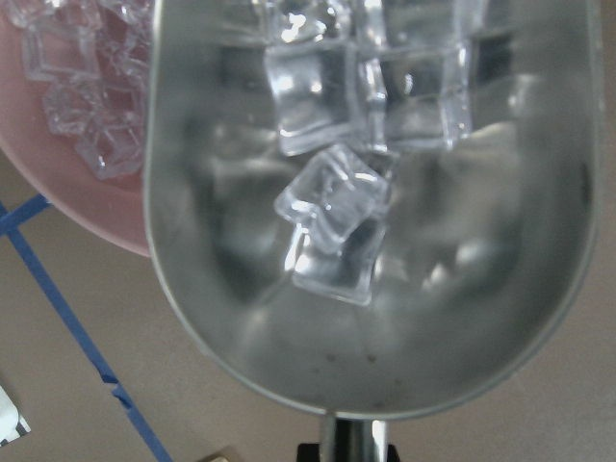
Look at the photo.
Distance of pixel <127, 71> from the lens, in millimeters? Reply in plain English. Roughly 197 mm from the viewpoint.
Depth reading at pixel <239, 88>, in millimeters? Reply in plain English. 149 mm, roughly.
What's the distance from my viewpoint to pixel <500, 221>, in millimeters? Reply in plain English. 130 mm or so.
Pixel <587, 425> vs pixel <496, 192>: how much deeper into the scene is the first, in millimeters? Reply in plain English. It's 134 mm deeper.
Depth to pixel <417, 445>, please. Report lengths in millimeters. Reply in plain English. Roughly 285 mm from the viewpoint.
